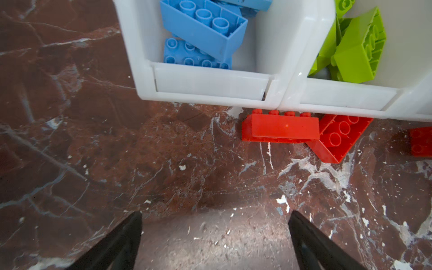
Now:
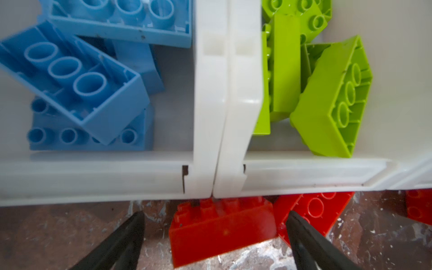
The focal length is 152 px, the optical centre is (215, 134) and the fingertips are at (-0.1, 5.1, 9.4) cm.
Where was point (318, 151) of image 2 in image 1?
[350, 81]
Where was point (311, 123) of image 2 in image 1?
[348, 56]
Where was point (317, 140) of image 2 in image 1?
[350, 69]
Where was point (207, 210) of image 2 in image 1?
[274, 114]
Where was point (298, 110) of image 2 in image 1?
[338, 51]
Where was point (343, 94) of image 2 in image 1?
[368, 39]
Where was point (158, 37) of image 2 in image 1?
[252, 1]
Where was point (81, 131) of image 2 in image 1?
[196, 61]
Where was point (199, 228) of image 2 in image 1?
[271, 118]
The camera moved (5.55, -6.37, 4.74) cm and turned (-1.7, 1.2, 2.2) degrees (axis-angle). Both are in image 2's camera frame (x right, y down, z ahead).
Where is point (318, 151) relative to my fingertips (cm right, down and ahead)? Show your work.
Same point in image 1: (350, 81)
Lens distortion: small
With the camera's turn undone = (350, 81) rotated by (1.7, -1.2, -2.2) degrees = (344, 72)
Disparity in y = 72 − 151 = -79 px
Pixels from centre = 72 − 134 = -62 px
Depth = (focal length × move down − pixels from centre × move ahead) / disparity = (152 × (-6.37) − (-62) × 4.74) / (-79) = (-968.24 − (-293.88)) / (-79) = -674.36 / (-79) = 8.5 cm
Right of the camera = (x − centre x) × depth / focal length = (318 − 215) × 8.5 / 152 = 5.8 cm
Down from the camera = (y − centre y) × depth / focal length = (151 − 134) × 8.5 / 152 = 1.0 cm
From the fingertips = (right, down, depth) − fingertips = (5.8, 1.0, 8.5) − (-0.1, 5.1, 9.4) = (5.9, -4.1, -0.9) cm
Would closing now pinch that exact spot? no
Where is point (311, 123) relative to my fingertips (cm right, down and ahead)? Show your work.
Same point in image 1: (348, 56)
Lens distortion: small
With the camera's turn undone = (348, 56) rotated by (1.7, -1.2, -2.2) degrees = (341, 47)
Disparity in y = 47 − 123 = -76 px
Pixels from centre = 47 − 134 = -87 px
Depth = (focal length × move down − pixels from centre × move ahead) / disparity = (152 × (-6.37) − (-87) × 4.74) / (-76) = (-968.24 − (-412.38)) / (-76) = -555.86 / (-76) = 7.3 cm
Right of the camera = (x − centre x) × depth / focal length = (311 − 215) × 7.3 / 152 = 4.6 cm
Down from the camera = (y − centre y) × depth / focal length = (123 − 134) × 7.3 / 152 = -0.5 cm
From the fingertips = (right, down, depth) − fingertips = (4.6, -0.5, 7.3) − (-0.1, 5.1, 9.4) = (4.7, -5.6, -2.1) cm
Would closing now pinch that exact spot? no
